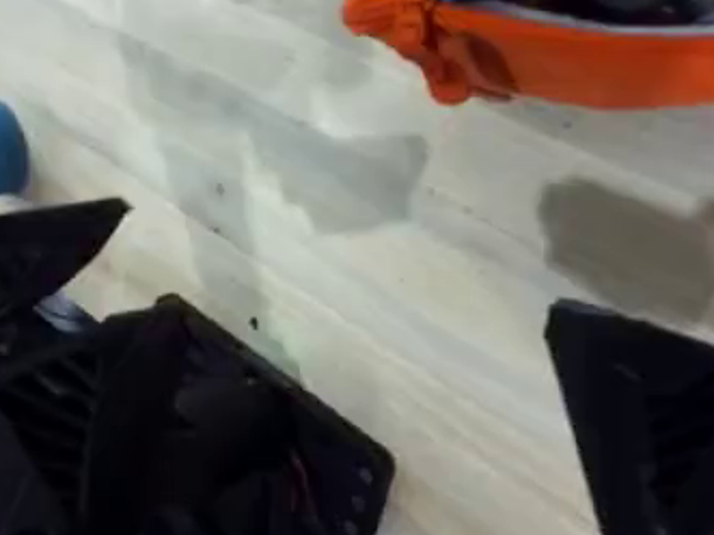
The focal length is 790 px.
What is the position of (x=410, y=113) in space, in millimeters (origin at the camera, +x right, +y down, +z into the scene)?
(25, -72, 368)

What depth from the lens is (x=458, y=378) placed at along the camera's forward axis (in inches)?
15.29

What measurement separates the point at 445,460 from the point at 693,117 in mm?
211

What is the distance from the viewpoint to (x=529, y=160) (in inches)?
13.19

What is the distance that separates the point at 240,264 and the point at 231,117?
0.088m

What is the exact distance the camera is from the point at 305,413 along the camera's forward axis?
1.495 ft

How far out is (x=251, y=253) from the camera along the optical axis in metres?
0.467

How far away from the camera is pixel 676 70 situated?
0.728 feet

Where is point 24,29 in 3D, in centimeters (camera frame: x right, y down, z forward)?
(-23.9, -17.2, 56.9)

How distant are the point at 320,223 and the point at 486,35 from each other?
19.9 cm

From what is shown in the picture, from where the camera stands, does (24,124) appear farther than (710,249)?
Yes

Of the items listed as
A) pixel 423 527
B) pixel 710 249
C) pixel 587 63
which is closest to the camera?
pixel 587 63

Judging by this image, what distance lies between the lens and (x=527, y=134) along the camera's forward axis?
33.3 centimetres

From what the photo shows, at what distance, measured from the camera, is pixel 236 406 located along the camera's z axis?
1.469ft

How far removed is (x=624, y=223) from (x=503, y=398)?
0.106 meters

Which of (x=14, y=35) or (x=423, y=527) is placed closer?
(x=423, y=527)

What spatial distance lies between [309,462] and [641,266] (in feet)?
0.766

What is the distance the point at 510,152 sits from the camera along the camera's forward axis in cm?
34.0

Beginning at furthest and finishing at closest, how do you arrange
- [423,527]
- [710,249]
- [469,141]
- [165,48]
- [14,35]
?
[14,35], [165,48], [423,527], [469,141], [710,249]

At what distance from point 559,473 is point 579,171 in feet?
0.462

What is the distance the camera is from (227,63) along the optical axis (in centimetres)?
44.1

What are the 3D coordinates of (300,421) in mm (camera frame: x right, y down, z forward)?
(-33, 90, 458)

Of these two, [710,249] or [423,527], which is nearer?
[710,249]
